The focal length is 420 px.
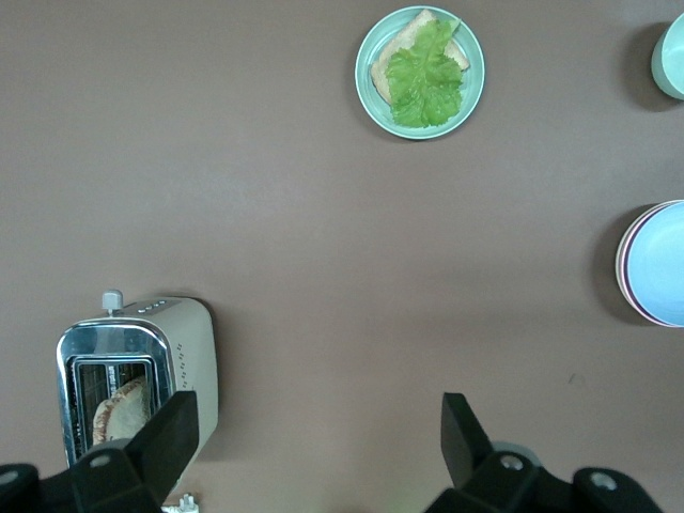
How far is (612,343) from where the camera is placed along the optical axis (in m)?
0.689

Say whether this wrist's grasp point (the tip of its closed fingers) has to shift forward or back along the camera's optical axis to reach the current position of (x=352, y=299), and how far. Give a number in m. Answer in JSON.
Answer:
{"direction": "forward", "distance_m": 0.525}

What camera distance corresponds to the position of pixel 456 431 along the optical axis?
127 millimetres

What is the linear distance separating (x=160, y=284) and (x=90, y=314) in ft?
0.446

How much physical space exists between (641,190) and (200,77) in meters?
0.735

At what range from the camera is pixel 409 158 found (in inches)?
26.24

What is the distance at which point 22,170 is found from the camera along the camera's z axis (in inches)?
26.82

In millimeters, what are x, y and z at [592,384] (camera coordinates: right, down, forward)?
(418, 208, 695)

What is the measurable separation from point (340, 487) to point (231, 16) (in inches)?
31.78

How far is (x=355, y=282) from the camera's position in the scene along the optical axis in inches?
27.03

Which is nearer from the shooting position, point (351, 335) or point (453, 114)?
point (453, 114)

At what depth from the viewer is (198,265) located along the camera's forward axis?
69.1 centimetres

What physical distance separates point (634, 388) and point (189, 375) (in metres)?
0.722

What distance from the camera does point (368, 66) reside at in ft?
2.109

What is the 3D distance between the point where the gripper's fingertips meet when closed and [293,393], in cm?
57.4

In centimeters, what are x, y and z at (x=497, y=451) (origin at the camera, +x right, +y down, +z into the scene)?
(4.3, 5.4, 11.7)

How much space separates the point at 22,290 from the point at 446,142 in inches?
29.63

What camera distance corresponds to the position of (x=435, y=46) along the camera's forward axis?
61.4 cm

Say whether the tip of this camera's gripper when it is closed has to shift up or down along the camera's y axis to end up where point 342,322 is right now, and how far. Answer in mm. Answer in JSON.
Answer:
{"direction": "down", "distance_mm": 40}

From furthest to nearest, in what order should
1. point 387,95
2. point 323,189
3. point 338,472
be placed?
point 338,472 > point 323,189 > point 387,95

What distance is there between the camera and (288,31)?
0.651 meters

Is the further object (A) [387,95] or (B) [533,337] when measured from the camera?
(B) [533,337]

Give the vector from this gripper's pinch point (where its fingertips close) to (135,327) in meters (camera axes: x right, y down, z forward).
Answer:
(-0.262, 0.024, 0.370)

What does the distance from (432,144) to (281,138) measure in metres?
0.243

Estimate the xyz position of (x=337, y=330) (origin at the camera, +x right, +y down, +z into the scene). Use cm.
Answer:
(-1.4, 11.7, 69.5)

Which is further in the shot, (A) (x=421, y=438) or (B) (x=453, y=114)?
(A) (x=421, y=438)

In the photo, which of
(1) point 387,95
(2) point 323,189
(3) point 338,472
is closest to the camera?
(1) point 387,95
